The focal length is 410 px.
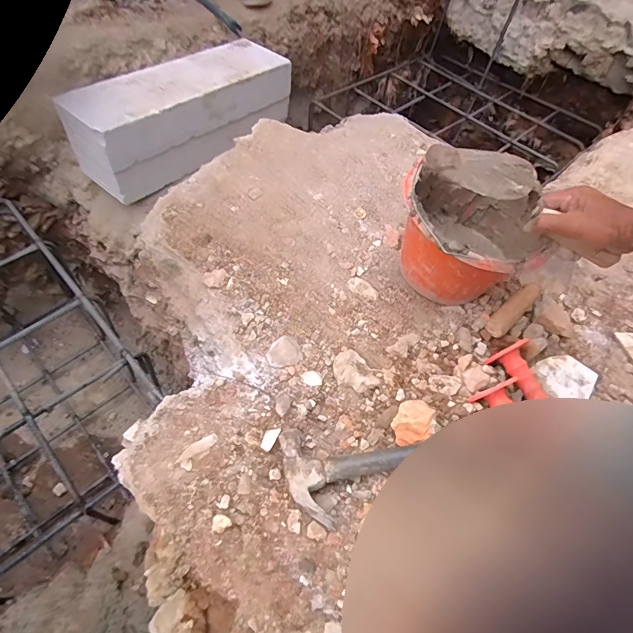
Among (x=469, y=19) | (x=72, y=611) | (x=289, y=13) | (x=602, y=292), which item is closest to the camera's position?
(x=72, y=611)

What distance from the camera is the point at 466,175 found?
50.9cm

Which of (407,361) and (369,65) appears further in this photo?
(369,65)

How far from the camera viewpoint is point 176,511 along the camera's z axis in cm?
49.1

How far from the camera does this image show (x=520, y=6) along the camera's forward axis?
145.0 centimetres

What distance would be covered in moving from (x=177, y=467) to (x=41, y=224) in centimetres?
101.4

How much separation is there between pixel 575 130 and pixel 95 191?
1.736 m

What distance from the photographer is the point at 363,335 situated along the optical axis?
2.162 feet

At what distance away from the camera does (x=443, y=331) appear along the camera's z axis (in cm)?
66.9

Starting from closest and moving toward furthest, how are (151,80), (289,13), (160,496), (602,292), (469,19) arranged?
1. (160,496)
2. (602,292)
3. (151,80)
4. (289,13)
5. (469,19)

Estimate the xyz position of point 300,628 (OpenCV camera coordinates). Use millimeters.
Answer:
(-17, 327, 432)

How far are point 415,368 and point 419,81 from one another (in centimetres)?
164.6

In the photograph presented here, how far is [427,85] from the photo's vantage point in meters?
1.823

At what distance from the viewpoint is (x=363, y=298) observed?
2.270ft

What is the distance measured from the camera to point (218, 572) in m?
0.463

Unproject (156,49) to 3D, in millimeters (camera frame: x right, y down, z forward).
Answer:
(-440, -733, 1130)

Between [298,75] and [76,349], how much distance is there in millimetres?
1230

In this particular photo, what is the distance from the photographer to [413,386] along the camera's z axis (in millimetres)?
603

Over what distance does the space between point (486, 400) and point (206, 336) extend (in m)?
0.453

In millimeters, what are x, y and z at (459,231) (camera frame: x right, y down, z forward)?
(260, -155, 747)

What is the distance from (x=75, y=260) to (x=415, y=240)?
3.625 feet

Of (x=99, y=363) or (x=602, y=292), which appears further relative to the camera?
(x=99, y=363)

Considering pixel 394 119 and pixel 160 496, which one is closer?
pixel 160 496
